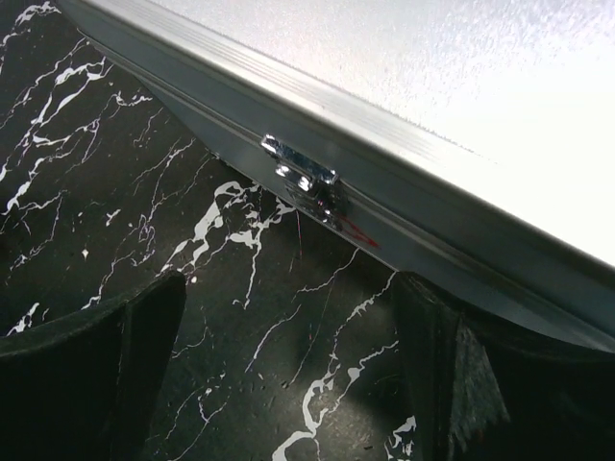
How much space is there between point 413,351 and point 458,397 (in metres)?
0.033

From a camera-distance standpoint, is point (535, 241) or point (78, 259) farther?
point (78, 259)

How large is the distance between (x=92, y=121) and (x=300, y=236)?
218mm

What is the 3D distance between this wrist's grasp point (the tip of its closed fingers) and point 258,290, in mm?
103

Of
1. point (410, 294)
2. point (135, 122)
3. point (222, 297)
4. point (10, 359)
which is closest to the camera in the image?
point (10, 359)

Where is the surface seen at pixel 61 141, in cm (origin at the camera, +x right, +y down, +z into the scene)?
(-21.5, -8.0, 32.6)

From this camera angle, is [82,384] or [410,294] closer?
[82,384]

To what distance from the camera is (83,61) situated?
1.129 feet

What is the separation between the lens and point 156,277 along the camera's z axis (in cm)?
26.8

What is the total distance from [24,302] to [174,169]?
0.516 ft

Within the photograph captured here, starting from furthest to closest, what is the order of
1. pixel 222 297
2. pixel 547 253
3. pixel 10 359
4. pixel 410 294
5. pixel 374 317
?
pixel 222 297 > pixel 374 317 > pixel 410 294 > pixel 547 253 > pixel 10 359

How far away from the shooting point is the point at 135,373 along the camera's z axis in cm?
10.5

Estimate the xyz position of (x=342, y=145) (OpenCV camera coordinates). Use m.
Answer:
(0.009, -0.023, 0.099)

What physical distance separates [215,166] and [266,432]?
18.2 cm

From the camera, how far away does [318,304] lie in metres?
0.235

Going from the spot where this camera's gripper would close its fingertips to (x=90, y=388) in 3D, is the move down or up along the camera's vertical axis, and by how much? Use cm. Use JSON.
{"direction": "down", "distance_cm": 1.7}

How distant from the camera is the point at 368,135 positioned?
90 mm

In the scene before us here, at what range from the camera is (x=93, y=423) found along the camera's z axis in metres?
0.084

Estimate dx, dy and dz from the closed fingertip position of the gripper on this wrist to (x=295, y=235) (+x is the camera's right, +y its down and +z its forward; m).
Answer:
(0.000, -0.016, 0.101)

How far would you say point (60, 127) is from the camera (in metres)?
0.330

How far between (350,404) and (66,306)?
21.9 cm

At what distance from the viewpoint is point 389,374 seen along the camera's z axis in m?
0.215

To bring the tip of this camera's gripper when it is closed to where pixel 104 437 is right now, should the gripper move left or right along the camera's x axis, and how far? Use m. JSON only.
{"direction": "left", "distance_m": 0.040}

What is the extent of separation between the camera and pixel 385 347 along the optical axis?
0.219 metres

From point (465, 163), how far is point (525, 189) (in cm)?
1.3

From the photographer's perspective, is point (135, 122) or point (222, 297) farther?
point (135, 122)

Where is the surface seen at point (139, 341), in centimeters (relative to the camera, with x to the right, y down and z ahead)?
(-4.8, 3.1, 10.7)
